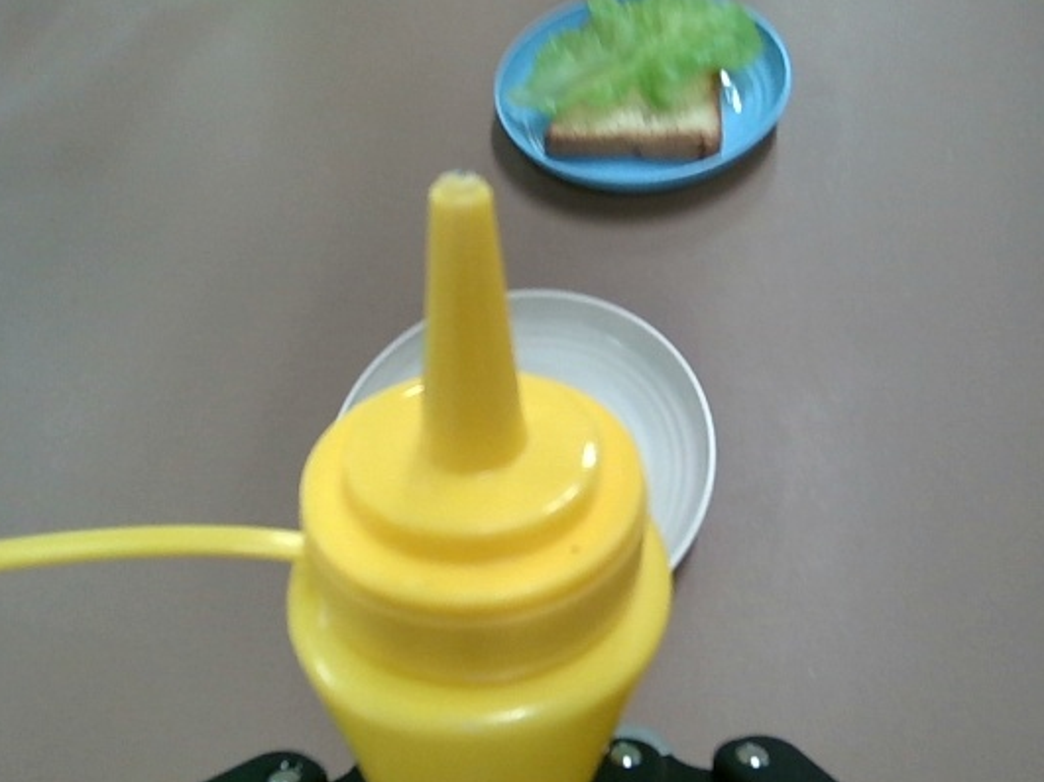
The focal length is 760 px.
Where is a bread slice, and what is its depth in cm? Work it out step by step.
Position in the image: (685, 134)
Edges: (553, 156), (721, 112)
Span in the image = sqrt((721 - 553)^2 + (156 - 112)^2) = 174 px
True span ≈ 11.2 cm
Depth = focal length * true span / span in the image = 760 * 11.2 / 174 = 48.9 cm
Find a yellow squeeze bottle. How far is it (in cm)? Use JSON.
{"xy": [480, 582], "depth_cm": 7.0}
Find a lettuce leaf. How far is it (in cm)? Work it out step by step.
Position in the image: (645, 46)
Edges: (538, 56), (760, 40)
Span in the image = sqrt((760 - 538)^2 + (56 - 40)^2) = 223 px
True span ≈ 14.9 cm
Depth = focal length * true span / span in the image = 760 * 14.9 / 223 = 50.8 cm
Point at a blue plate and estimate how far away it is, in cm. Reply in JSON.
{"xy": [755, 91], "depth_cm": 50.6}
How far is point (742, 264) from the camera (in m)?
0.456
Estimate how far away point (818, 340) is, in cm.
42.3
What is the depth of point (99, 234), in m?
0.536
